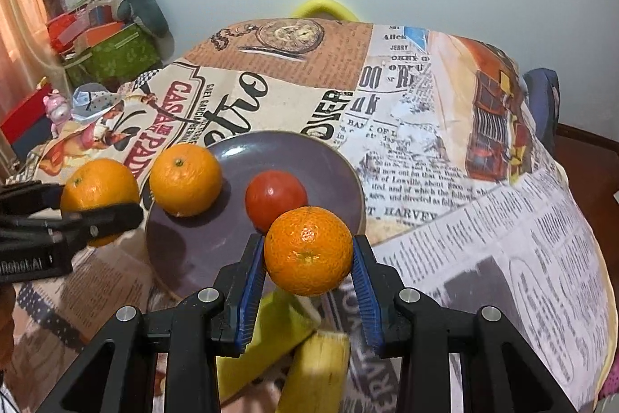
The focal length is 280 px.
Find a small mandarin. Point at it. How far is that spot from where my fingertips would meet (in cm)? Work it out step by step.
Where the fingertips would meet: at (308, 252), depth ≈ 12.9 cm
Small mandarin: at (308, 248), depth ≈ 9.8 cm
Ahead = object depth - fingertip depth = 9.8 - 12.9 = -3.1 cm
Right of the fingertips ≈ 0.0 cm
Down from the fingertips ≈ -1.0 cm
Straight-line distance = sqrt(ahead^2 + right^2 + down^2) = sqrt((-3.1)^2 + 0.0^2 + (-1.0)^2) = 3.3 cm
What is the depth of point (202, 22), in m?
1.25
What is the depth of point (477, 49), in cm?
39.2
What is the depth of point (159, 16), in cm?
117.3
